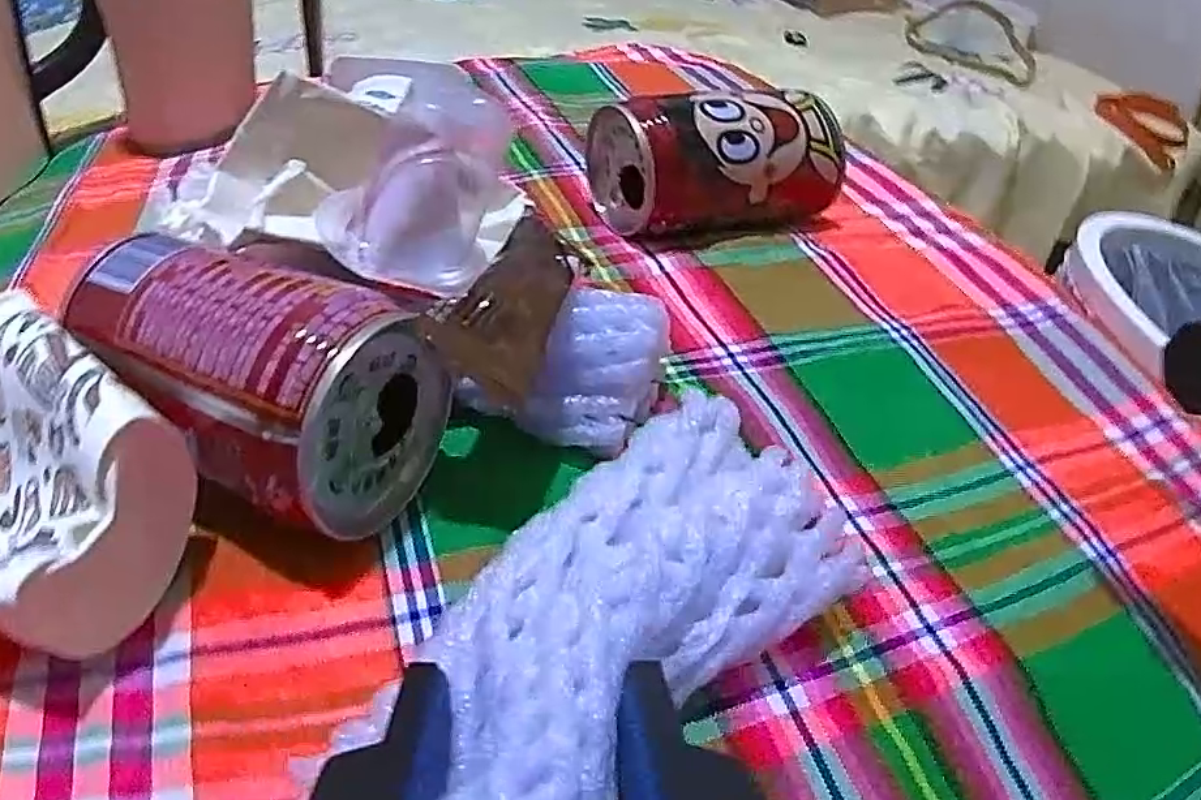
Input: In a left-to-right mirrored copy of this picture, which half holds the part of the checked cloth at x=1094, y=674: left or right?
Output: Left
Input: Is the x-value of the white quilted tissue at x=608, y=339 larger than that of the printed white wrapper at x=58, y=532 in the image?
Output: Yes
Input: Once the photo is flipped top to bottom, which side of the frame holds the printed white wrapper, right or left?
Output: Left
Input: If the picture were mirrored top-to-bottom, would the white quilted tissue then sit nearer the bottom edge than the printed white wrapper?
Output: Yes
Input: Where should a robot be, right or left of the checked cloth at x=1094, y=674, to pull it away from the side edge of the picture it's nearest?
Output: Left
